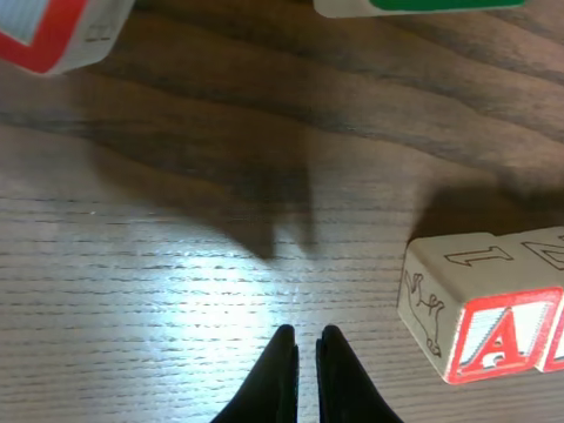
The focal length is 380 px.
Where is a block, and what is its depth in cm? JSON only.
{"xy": [478, 304], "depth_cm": 9.2}
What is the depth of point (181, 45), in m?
0.080
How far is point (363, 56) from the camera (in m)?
0.090
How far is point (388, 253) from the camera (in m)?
0.117
